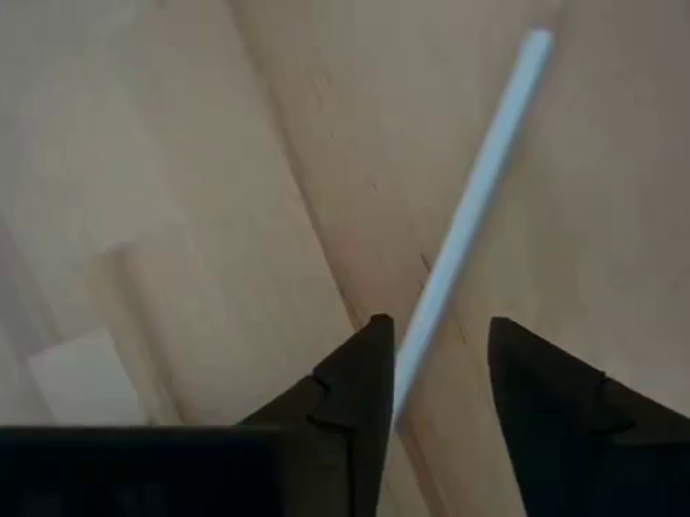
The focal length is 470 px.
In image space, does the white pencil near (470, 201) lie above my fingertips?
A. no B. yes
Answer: B
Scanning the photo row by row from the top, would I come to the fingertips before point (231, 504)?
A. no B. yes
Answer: B
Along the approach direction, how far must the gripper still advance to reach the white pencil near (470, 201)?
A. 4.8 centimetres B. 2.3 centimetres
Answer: A
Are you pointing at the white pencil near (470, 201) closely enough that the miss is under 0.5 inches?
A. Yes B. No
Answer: B
